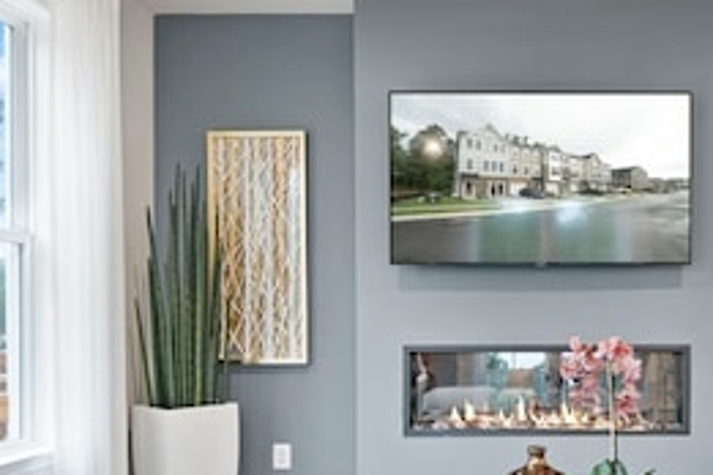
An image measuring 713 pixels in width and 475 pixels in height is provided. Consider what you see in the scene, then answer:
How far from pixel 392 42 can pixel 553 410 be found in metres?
1.90

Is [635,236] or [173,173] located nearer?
[635,236]

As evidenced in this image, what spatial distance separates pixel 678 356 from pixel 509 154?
126cm

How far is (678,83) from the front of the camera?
3703 millimetres

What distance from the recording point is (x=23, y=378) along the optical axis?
348 centimetres

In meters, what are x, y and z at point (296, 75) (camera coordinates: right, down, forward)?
(-0.25, -0.79, 4.35)

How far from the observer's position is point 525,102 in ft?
12.5

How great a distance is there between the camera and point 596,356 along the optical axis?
7.33 ft

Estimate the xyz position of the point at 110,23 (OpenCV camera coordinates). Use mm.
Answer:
(-954, -862, 3813)

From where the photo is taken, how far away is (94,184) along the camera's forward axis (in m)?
3.59

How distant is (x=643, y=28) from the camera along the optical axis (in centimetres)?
376

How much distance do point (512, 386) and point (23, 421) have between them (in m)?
2.03

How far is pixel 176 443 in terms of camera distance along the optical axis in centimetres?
378

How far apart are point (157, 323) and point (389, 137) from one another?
1.34 metres

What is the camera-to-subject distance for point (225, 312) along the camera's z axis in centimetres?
425

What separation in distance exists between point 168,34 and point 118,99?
79cm

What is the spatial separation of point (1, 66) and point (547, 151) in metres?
2.19

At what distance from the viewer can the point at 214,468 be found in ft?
12.6

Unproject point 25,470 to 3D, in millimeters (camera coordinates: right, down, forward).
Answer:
(-1162, 870, 3262)
